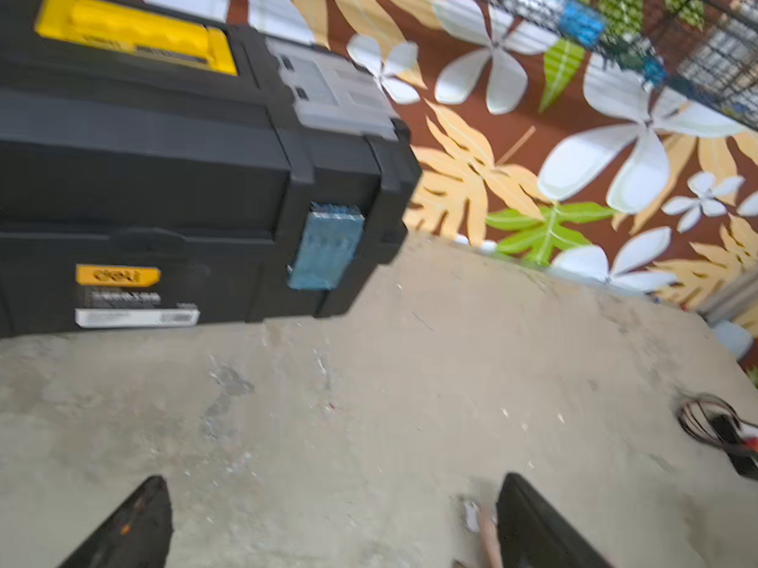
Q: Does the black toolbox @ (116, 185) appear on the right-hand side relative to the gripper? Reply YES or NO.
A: NO
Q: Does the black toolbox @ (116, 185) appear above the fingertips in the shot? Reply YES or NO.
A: YES
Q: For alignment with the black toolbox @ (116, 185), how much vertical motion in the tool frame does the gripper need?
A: 19 millimeters up
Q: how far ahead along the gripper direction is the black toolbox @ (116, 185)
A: 167 millimeters
